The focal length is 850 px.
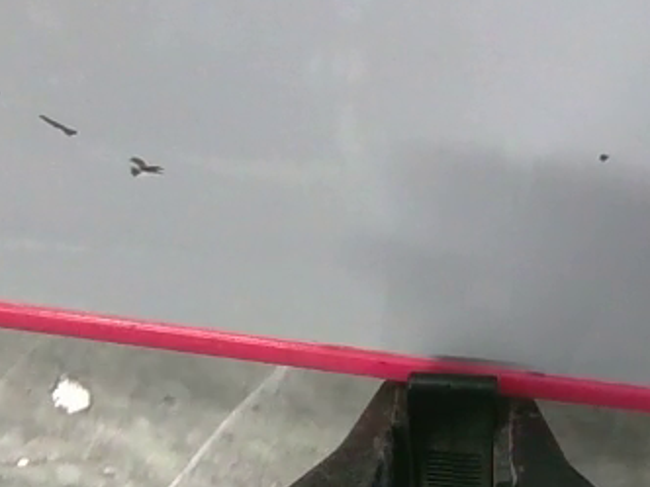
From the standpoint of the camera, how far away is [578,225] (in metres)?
0.148

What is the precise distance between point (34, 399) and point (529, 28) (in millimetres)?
123

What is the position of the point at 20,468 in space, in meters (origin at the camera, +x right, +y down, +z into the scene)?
(-0.061, 0.047, 0.187)

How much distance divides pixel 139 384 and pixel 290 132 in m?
0.063

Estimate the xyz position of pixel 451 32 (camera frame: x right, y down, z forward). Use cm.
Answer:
(2.2, -3.7, 14.9)

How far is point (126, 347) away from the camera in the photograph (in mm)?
182

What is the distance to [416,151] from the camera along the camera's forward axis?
15.3 cm

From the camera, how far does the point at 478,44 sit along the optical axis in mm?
149

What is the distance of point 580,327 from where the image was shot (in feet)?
0.484

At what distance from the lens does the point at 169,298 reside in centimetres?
16.1

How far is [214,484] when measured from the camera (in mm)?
178

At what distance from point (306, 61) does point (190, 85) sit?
21mm

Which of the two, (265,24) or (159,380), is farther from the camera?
(159,380)

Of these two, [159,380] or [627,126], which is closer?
[627,126]

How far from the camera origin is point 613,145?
14.6 centimetres

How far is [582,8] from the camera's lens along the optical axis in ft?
0.471

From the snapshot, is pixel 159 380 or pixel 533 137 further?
pixel 159 380

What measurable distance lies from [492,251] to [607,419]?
4.3 centimetres

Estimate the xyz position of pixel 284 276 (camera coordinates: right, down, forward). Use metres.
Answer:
(-0.006, 0.006, 0.157)

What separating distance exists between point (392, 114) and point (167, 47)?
4.1cm

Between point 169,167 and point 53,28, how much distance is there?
0.030 metres
